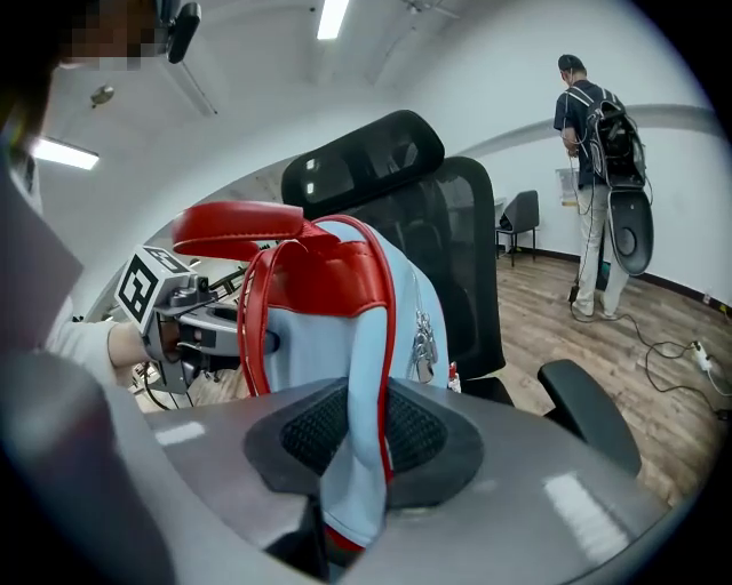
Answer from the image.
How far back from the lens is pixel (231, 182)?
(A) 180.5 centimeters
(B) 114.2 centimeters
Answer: A
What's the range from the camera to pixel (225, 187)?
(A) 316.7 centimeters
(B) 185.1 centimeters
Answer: B
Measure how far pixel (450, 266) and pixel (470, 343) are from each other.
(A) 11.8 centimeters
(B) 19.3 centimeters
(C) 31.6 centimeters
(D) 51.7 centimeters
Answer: B
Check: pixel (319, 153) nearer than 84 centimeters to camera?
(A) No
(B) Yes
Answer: B
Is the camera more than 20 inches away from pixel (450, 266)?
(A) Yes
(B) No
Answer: B
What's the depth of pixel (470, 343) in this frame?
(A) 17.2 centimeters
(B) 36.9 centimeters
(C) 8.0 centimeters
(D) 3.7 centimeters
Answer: B
